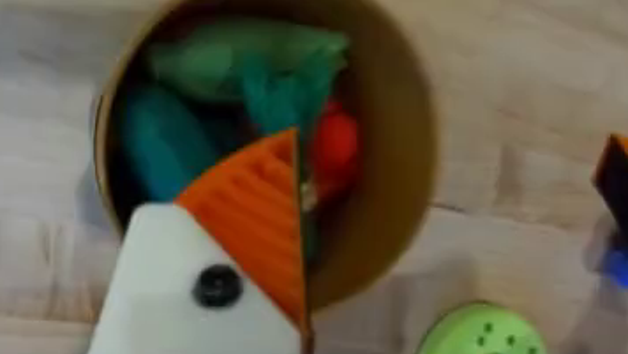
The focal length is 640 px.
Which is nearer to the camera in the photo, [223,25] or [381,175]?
[223,25]

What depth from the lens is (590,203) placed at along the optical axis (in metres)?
0.438

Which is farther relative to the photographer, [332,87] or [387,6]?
[387,6]

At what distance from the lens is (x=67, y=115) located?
11.92 inches

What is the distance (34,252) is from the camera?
0.997ft

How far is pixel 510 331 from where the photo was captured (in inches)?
15.59

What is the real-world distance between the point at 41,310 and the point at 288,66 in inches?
6.64

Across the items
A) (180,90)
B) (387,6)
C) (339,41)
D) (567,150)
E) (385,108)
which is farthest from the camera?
(567,150)

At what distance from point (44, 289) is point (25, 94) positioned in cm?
9.4

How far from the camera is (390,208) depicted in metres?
0.287

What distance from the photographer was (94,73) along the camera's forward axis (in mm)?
305

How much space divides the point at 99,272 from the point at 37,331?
39 mm

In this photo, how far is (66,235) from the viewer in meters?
0.309

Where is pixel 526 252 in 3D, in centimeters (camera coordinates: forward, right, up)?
(42.0, 13.6, -4.8)

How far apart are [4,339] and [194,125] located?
154 mm

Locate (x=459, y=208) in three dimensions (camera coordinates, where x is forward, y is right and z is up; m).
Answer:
(0.397, 0.089, -0.019)

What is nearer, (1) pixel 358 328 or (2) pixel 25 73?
(2) pixel 25 73

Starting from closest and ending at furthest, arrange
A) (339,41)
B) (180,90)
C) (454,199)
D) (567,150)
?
(180,90)
(339,41)
(454,199)
(567,150)

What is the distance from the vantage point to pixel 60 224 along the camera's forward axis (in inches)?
12.09

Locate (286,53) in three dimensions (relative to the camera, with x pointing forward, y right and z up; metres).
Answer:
(0.262, -0.011, 0.051)

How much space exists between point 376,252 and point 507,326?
15.8 centimetres

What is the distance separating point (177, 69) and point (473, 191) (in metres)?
0.224

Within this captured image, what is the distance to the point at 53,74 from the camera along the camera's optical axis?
29.8cm
